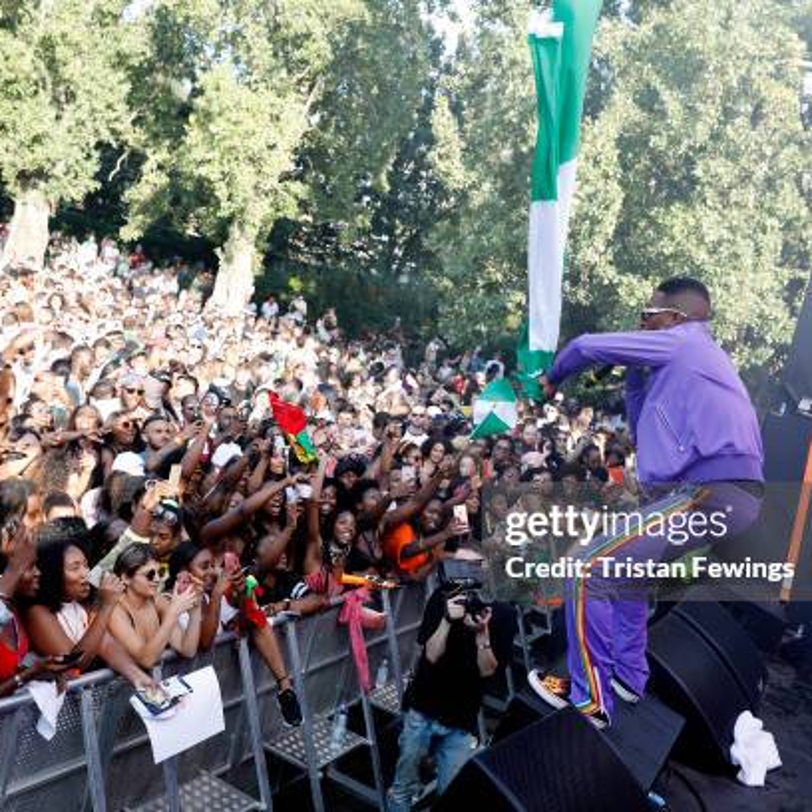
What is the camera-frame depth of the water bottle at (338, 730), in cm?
561.9
